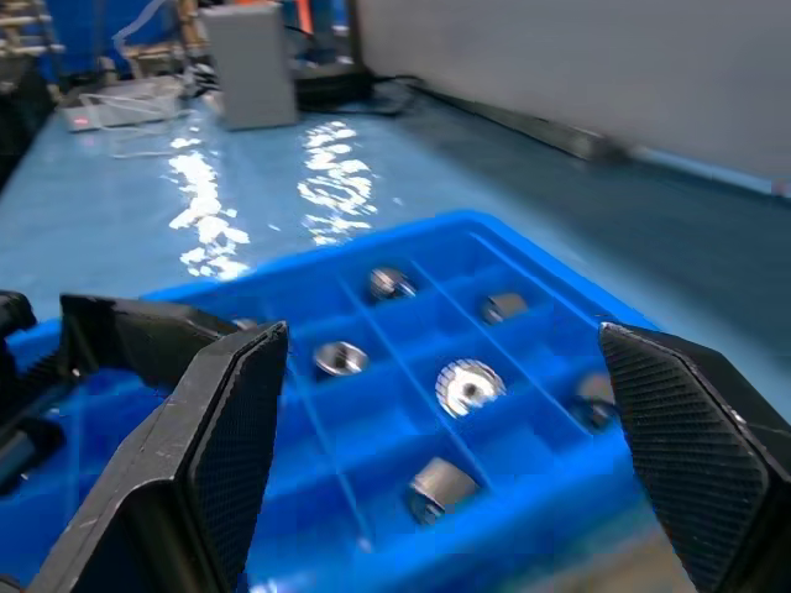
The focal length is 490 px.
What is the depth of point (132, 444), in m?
0.064
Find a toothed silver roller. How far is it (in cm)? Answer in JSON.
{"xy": [467, 383], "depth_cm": 25.8}
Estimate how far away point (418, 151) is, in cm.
68.0
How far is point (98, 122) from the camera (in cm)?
90.2
